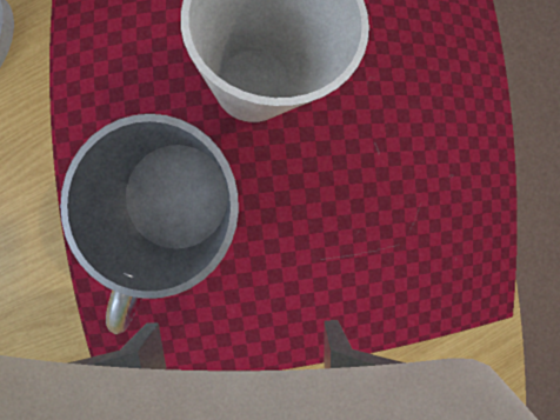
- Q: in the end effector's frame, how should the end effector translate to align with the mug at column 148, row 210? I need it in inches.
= 2.9 left, 1.6 up
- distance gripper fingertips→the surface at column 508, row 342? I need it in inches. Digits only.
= 11.4
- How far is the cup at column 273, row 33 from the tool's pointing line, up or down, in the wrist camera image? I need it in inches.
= 5.9 up
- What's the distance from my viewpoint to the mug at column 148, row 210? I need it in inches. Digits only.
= 9.4
